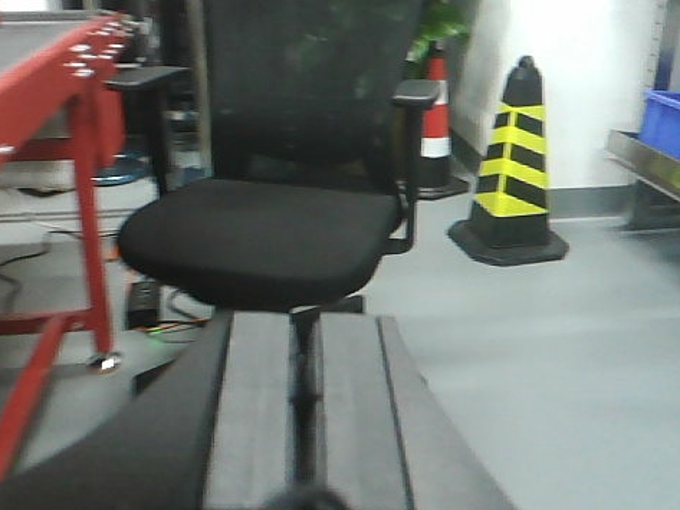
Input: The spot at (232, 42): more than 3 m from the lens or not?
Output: No
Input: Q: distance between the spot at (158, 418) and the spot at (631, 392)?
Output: About 1.70 m
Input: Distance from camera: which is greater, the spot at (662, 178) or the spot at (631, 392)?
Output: The spot at (662, 178)
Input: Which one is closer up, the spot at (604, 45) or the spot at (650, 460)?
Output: The spot at (650, 460)
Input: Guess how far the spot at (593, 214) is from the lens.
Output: About 2.56 m
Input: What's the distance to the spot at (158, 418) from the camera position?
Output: About 0.09 m
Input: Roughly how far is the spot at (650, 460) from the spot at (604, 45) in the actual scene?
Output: About 1.40 m
